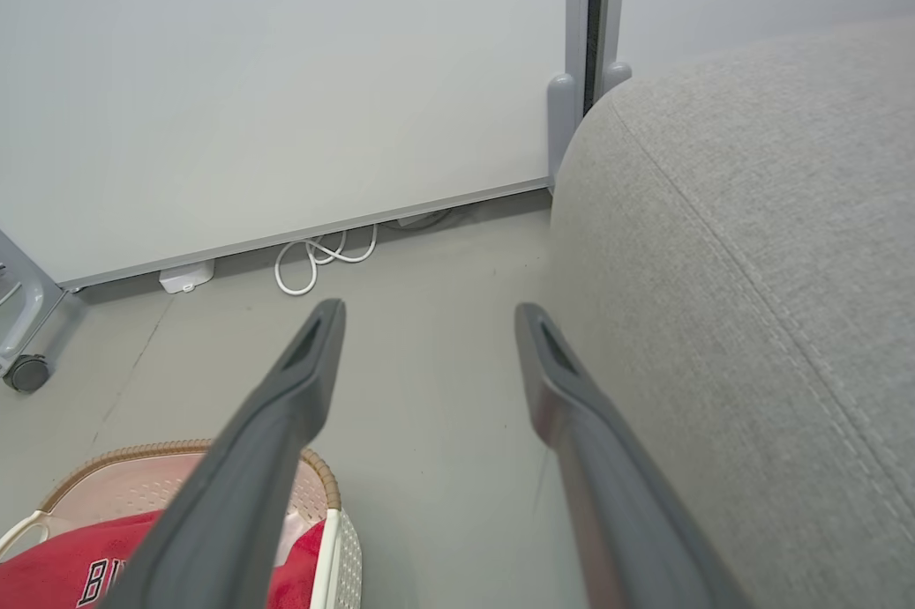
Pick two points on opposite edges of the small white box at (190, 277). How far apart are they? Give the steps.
Real span ≈ 9.9 cm
Edges: (160, 284), (213, 272)
Span in the image = √((213 − 160)² + (284 − 272)²) = 54 px
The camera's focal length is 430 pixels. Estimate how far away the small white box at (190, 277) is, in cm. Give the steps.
Depth = focal length × real span / span in the image = 430 × 9.9 / 54 = 78.8 cm
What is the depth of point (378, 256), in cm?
78.7
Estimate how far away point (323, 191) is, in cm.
70.4
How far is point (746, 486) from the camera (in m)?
0.162
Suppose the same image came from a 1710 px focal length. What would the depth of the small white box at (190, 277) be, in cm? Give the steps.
Depth = focal length × real span / span in the image = 1710 × 9.9 / 54 = 313.5 cm
